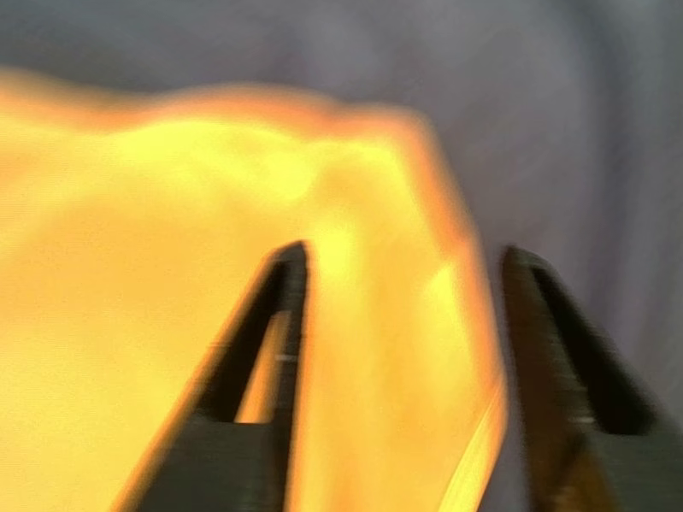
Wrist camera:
Is the point at (438, 333) further away from the camera than the point at (30, 213)? No
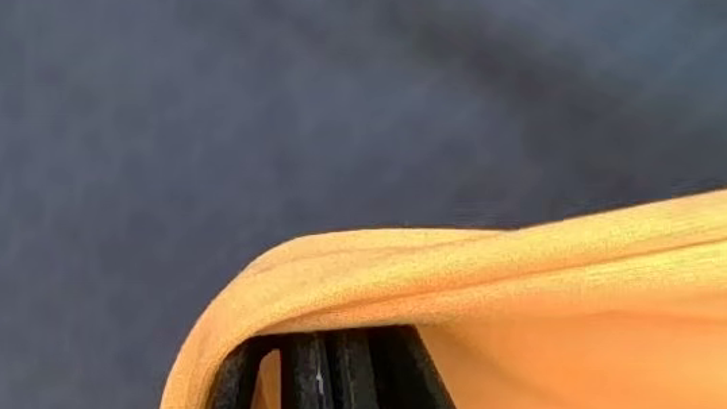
Is the point at (319, 323) further away from the camera than the point at (696, 123)? No
